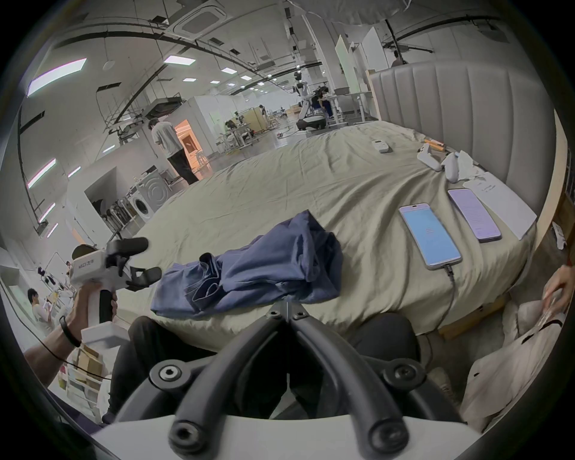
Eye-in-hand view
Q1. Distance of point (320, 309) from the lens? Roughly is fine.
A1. 9 inches

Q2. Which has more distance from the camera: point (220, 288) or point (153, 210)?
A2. Point (153, 210)

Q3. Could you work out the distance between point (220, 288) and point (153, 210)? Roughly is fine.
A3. 115 inches

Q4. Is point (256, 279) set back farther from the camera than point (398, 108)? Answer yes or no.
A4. No

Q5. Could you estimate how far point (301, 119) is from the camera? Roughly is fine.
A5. 138 inches

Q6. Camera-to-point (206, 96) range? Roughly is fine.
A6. 211 inches

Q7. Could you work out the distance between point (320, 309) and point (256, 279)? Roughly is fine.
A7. 4 inches

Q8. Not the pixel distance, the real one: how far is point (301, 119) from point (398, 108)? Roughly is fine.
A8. 138 inches

